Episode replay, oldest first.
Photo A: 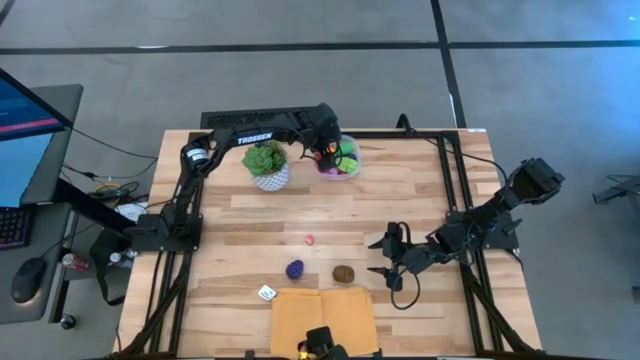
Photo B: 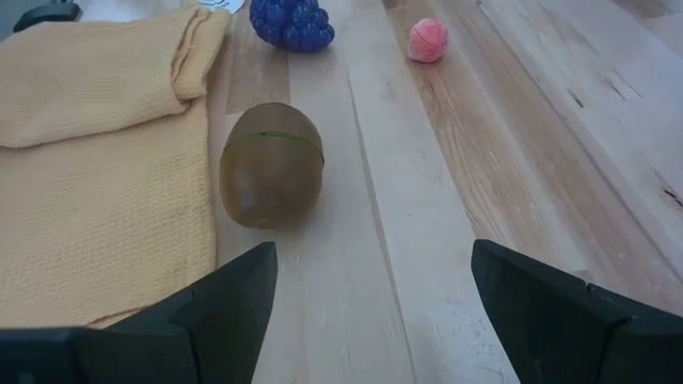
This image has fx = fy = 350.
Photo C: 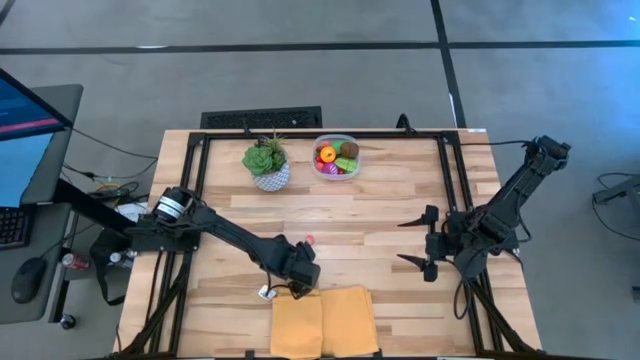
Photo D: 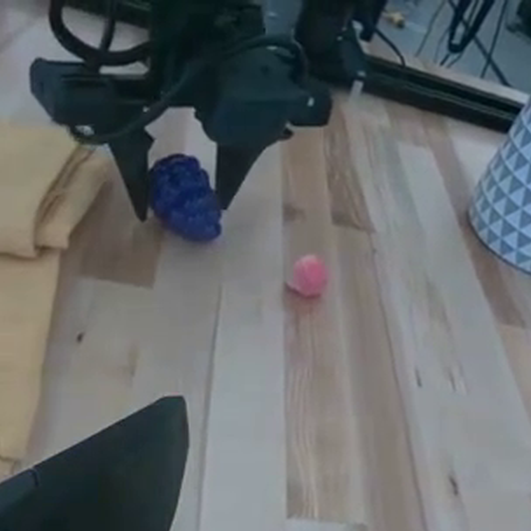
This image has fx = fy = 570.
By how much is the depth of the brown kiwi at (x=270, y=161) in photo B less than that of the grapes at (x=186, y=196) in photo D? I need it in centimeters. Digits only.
23

